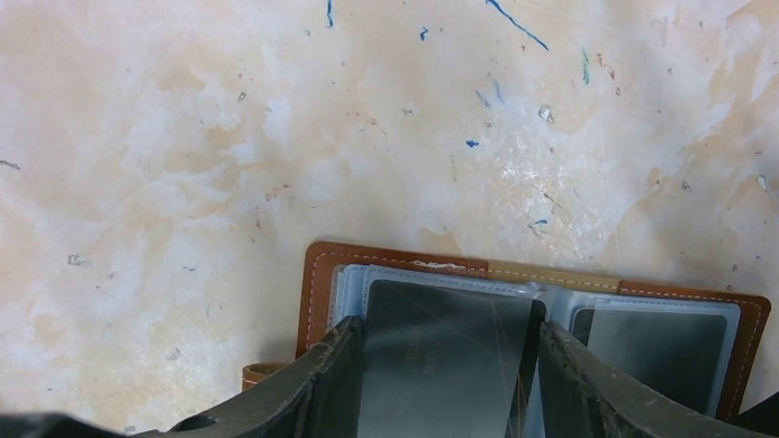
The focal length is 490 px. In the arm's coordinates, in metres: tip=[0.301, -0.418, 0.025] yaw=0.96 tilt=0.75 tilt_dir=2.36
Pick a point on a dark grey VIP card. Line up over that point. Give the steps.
Dark grey VIP card: pixel (451, 339)
Going straight down, the gripper lands at: (453, 331)
Gap right in the picture ≈ 0.000 m
Gap up in the picture ≈ -0.003 m
Picture right, in the arm's axes = (cos(yaw), sin(yaw)) = (cos(0.96), sin(0.96)) = (0.574, 0.819)
Picture up, in the arm's axes = (-sin(yaw), cos(yaw)) = (-0.819, 0.574)
Move = gap right × picture right + gap up × picture up = 0.000 × (0.574, 0.819) + (-0.003) × (-0.819, 0.574) = (0.002, -0.002) m
Target = tip + move = (0.301, -0.418) + (0.002, -0.002) = (0.303, -0.420) m
Length of the move = √(0.002² + (-0.002)²) = 0.003 m
Lined up to begin with (within 0.02 m)? 0.003 < 0.02, so yes
